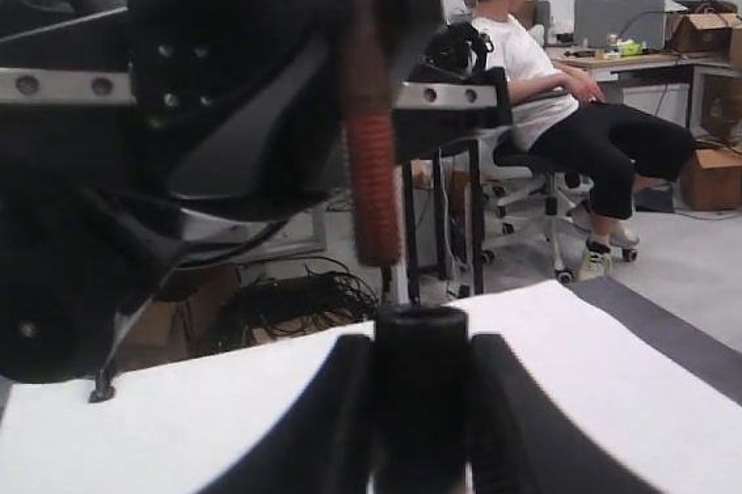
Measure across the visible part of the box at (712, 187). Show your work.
True span ≈ 29.3 cm
Endpoints: (711, 209), (714, 149)
Apparent span = sqrt((714 - 711)^2 + (209 - 149)^2) = 60 px
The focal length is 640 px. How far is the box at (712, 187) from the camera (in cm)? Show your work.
Distance = focal length * true span / apparent span = 640 * 29.3 / 60 = 312.5 cm
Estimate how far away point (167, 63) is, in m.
0.147
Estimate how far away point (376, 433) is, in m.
0.109
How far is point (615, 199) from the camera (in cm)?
222.3
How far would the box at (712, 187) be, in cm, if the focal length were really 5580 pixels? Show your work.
Distance = focal length * true span / apparent span = 5580 * 29.3 / 60 = 2724.9 cm
